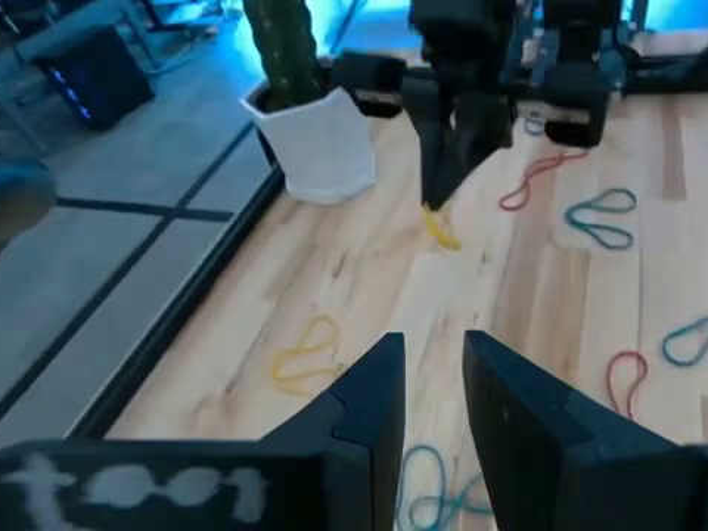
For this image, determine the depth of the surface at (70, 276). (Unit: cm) 215.6 cm
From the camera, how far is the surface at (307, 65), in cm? 52.8 cm
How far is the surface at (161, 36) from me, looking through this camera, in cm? 407.6 cm
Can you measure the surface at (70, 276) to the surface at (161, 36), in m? 2.754 m
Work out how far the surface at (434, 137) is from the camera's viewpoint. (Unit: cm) 31.7 cm
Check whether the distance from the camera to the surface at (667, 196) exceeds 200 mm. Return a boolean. True
